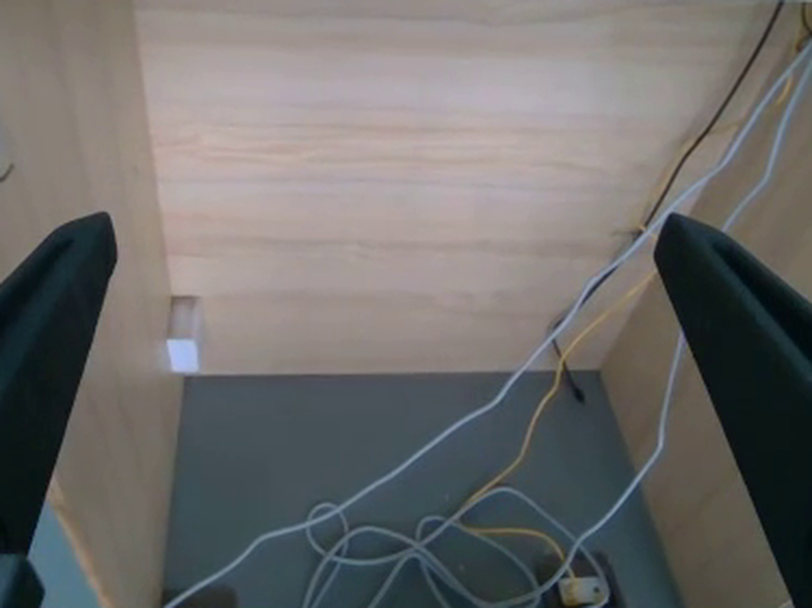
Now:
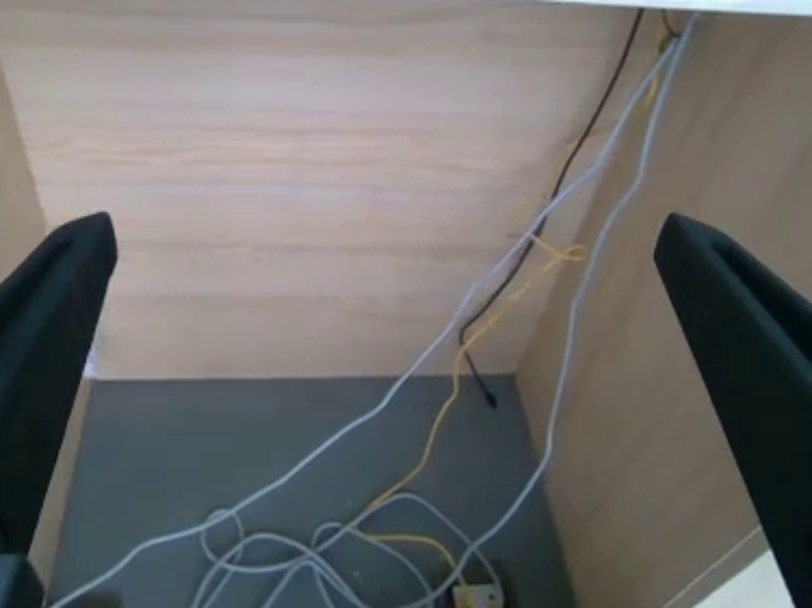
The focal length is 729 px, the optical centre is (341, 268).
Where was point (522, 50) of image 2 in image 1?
[653, 49]
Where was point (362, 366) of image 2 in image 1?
[455, 362]
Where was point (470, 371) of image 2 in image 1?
[562, 366]
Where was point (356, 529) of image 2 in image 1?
[458, 522]
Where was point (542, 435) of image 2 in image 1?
[645, 430]
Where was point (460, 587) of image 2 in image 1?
[567, 580]
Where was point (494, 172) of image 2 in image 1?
[608, 169]
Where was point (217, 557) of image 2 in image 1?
[325, 550]
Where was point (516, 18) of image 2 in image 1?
[651, 16]
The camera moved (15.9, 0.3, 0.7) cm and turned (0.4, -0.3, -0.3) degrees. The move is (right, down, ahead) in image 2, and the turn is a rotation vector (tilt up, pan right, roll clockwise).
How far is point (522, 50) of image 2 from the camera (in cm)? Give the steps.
Same point in image 1: (653, 49)
Lens distortion: small
With the camera's turn undone = (653, 49) rotated by (-0.4, 0.3, 0.3) degrees = (658, 56)
Shift in x = 658 - 522 = 136 px
Pixels from centre = 658 - 341 = 317 px
Depth = (focal length × move right - pixels from centre × move ahead) / shift = (729 × 15.9 - 317 × 0.7) / 136 = (11591.1 - 221.9) / 136 = 11369.2 / 136 = 83.6 cm
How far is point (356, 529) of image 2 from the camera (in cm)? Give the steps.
Same point in image 1: (458, 522)
Lens distortion: small
With the camera's turn undone = (458, 522) rotated by (-0.4, 0.3, 0.3) degrees = (461, 529)
Shift in x = 461 - 356 = 105 px
Pixels from centre = 461 - 341 = 120 px
Depth = (focal length × move right - pixels from centre × move ahead) / shift = (729 × 15.9 - 120 × 0.7) / 105 = (11591.1 - 84) / 105 = 11507.1 / 105 = 109.6 cm
